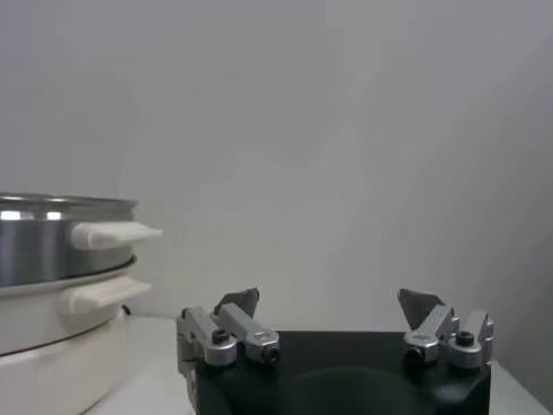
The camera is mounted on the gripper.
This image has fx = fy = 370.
Estimate depth: the spot at <114, 226>.
Options: 41 cm | 82 cm | 20 cm
41 cm
please estimate depth for the spot at <190, 272>
Options: 71 cm | 33 cm | 324 cm | 152 cm
71 cm
Please tell me the depth of the spot at <485, 300> as seen from the camera.
Options: 62 cm | 571 cm | 273 cm | 131 cm
62 cm
What's farther from the viewpoint: the spot at <546, 109> or the spot at <27, 174>?
Options: the spot at <27, 174> | the spot at <546, 109>
the spot at <27, 174>
Can you tell if the spot at <217, 38> is more than 40 cm away from the camera?
Options: No | Yes
Yes
What distance separates the spot at <266, 237> from the spot at <217, 38>?
Options: 20 cm | 38 cm | 73 cm | 10 cm
38 cm
What distance is the spot at <266, 237> from the camera at?
Options: 69 cm | 148 cm | 32 cm
69 cm
